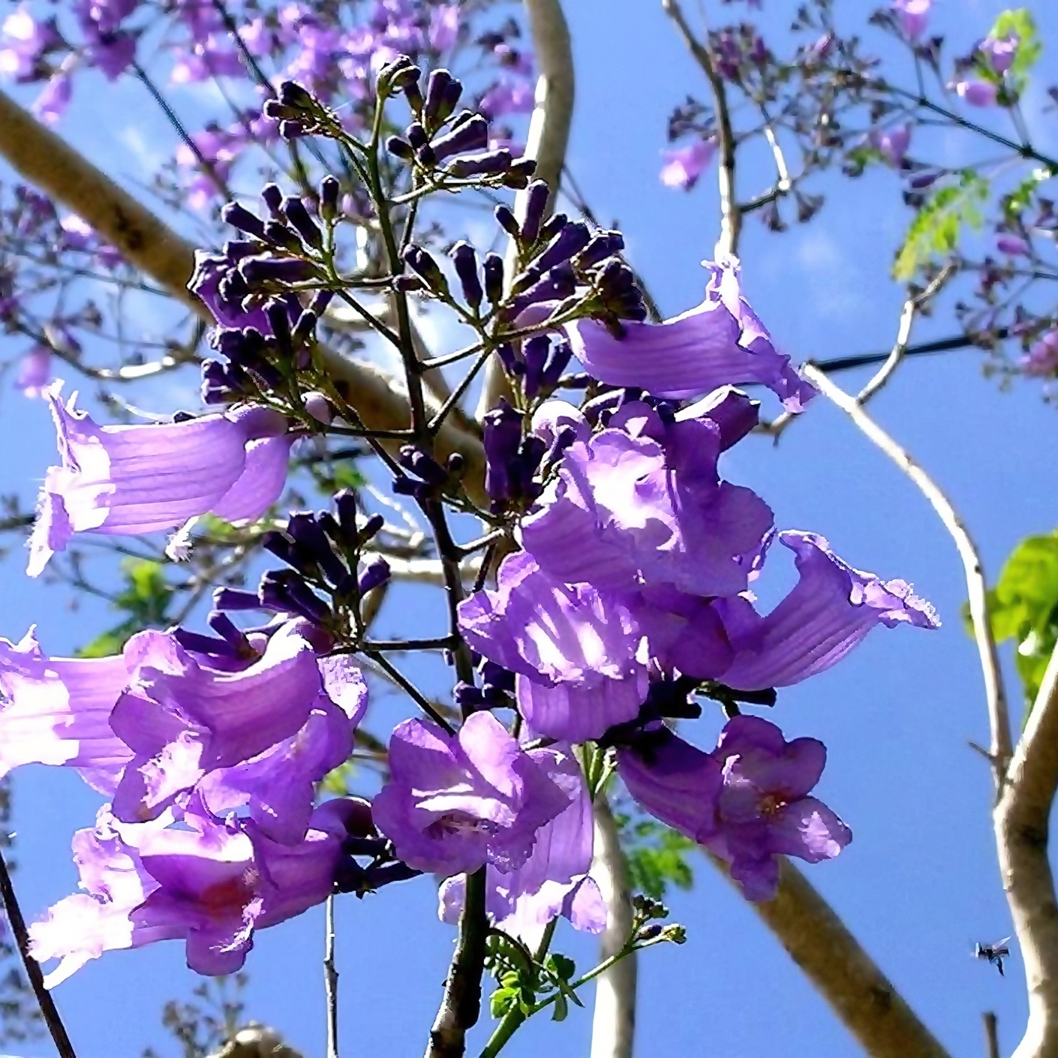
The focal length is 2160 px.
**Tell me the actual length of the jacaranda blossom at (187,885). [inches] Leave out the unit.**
1.9

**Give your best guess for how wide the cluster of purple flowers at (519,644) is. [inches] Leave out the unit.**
5.6

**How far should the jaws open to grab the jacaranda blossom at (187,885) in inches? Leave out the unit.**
1.0

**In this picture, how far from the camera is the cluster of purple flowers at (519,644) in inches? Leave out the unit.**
12.6

